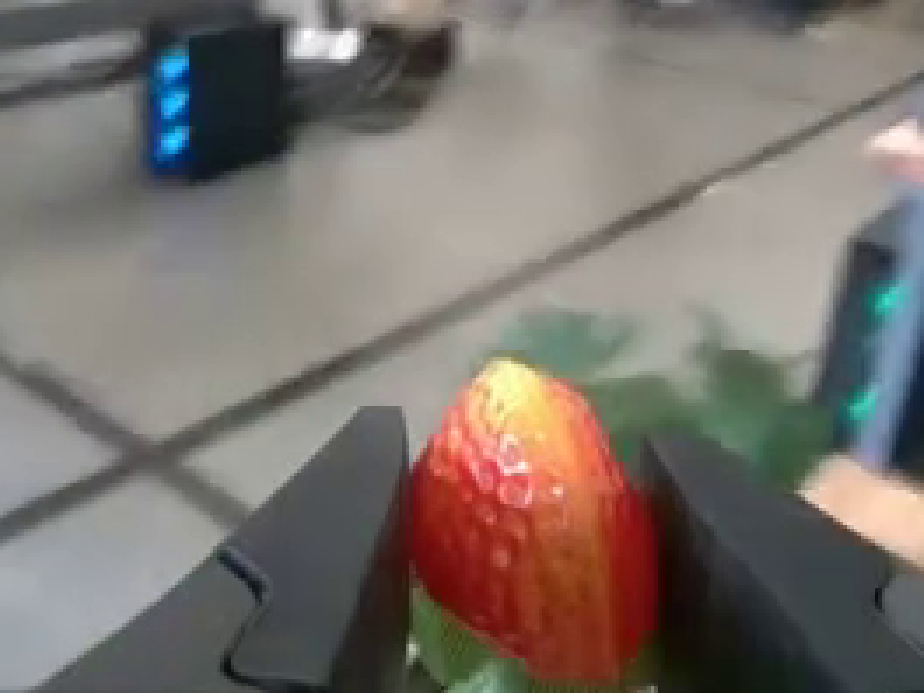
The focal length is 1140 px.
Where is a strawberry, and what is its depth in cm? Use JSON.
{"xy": [526, 509], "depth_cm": 9.0}
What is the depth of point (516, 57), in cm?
526.1
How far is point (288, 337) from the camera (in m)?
2.842
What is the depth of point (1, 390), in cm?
255.8
